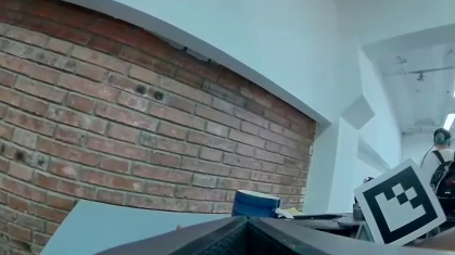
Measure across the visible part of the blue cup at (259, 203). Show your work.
Physical size ≈ 6.5 cm
Endpoints: (234, 203), (279, 204)
Size in pixels = √((279 - 234)² + (204 - 203)²) = 45 px
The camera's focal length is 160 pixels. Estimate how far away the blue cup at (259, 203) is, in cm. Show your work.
Distance = focal length × physical size / size in pixels = 160 × 6.5 / 45 = 23.1 cm
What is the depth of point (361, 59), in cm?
99.7
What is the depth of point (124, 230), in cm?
36.1
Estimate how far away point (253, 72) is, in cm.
69.9
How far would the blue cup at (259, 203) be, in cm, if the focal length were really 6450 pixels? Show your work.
Distance = focal length × physical size / size in pixels = 6450 × 6.5 / 45 = 931.7 cm
